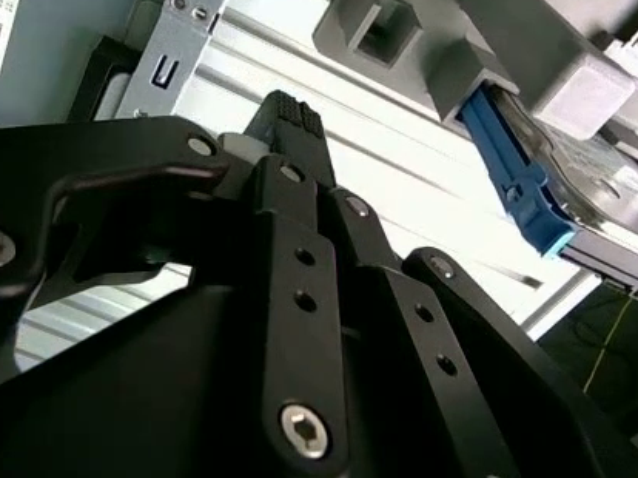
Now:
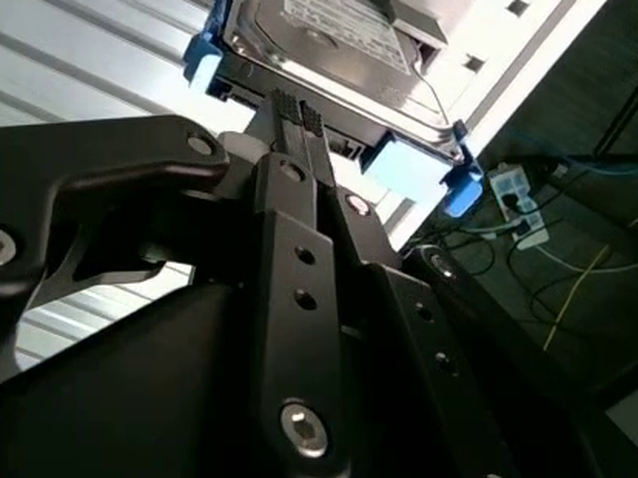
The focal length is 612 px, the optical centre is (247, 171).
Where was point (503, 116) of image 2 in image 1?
out of view
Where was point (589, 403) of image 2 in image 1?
on the gripper
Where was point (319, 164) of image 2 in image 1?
on the gripper
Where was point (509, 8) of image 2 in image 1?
out of view
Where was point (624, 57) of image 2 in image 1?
out of view
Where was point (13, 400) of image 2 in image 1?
on the gripper
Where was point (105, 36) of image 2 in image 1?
hidden
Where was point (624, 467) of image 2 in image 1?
on the gripper
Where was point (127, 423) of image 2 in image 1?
on the gripper
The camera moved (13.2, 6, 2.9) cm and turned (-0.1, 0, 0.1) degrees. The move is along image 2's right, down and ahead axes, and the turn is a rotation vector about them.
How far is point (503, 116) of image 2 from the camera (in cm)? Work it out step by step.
Match in image 1: out of view, so can't triangulate
Depth by eye ≈ 38.3 cm
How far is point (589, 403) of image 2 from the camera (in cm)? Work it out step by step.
Match in image 1: it moves with the camera, so can't triangulate
Depth by eye ≈ 9.7 cm
